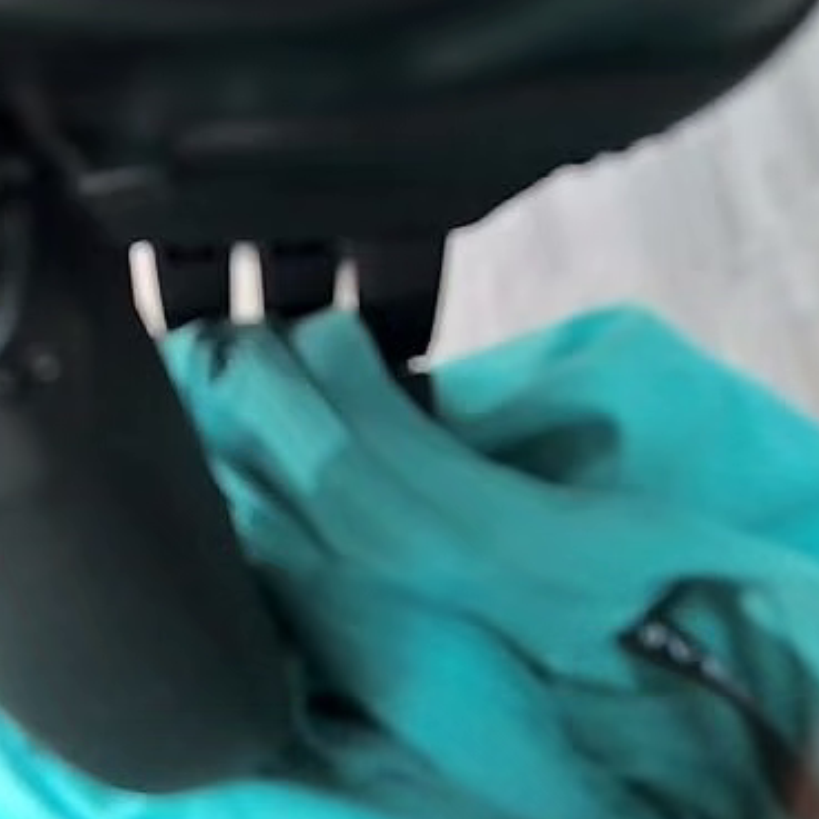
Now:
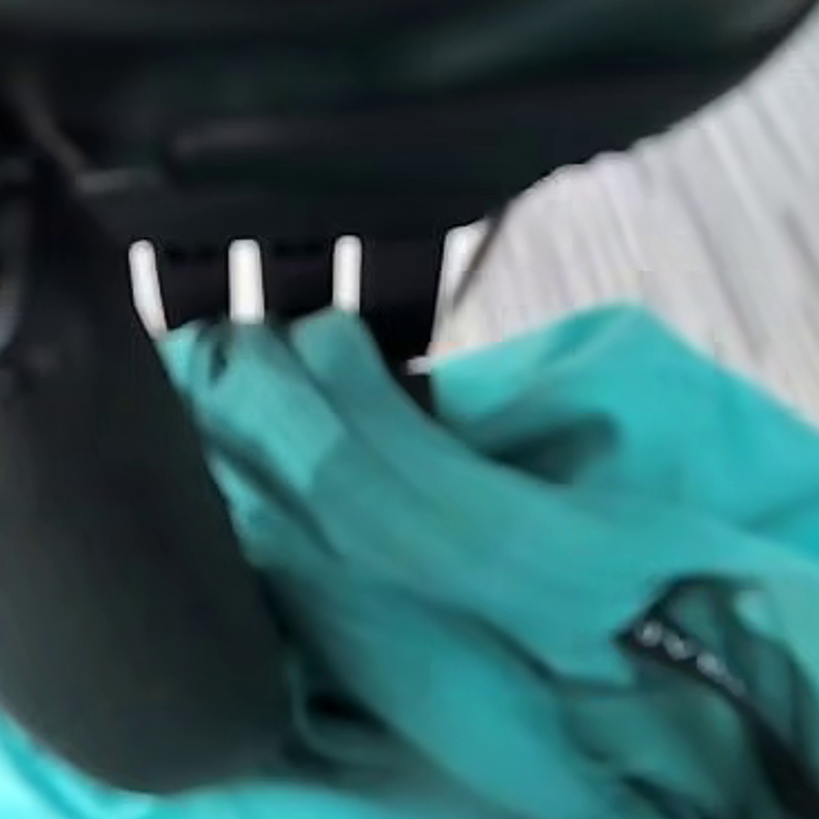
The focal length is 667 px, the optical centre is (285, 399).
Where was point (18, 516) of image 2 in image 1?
on the gripper
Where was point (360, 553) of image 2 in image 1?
moved
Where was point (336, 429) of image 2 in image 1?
moved
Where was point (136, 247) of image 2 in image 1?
on the gripper
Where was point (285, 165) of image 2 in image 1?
on the gripper
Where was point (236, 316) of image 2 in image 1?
moved
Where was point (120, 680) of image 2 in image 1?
on the gripper
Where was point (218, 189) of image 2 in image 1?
on the gripper
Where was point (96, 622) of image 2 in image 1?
on the gripper
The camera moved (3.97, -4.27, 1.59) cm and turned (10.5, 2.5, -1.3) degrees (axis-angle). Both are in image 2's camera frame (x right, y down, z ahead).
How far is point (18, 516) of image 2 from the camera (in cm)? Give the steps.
In image 1: it moves with the camera, so can't triangulate
Estimated depth ≈ 6.4 cm
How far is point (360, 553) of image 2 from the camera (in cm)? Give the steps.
In image 1: it moved, so can't triangulate
Estimated depth ≈ 10.0 cm
